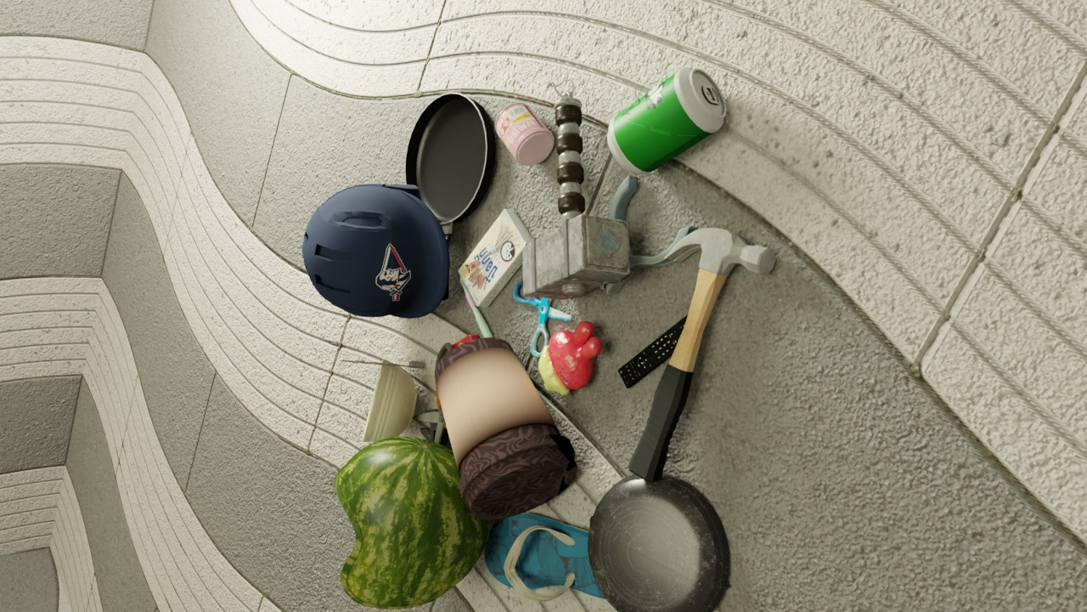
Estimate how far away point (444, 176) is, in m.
1.326
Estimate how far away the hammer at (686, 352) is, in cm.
97.8
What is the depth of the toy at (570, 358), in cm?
112.6
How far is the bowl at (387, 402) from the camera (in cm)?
138.8
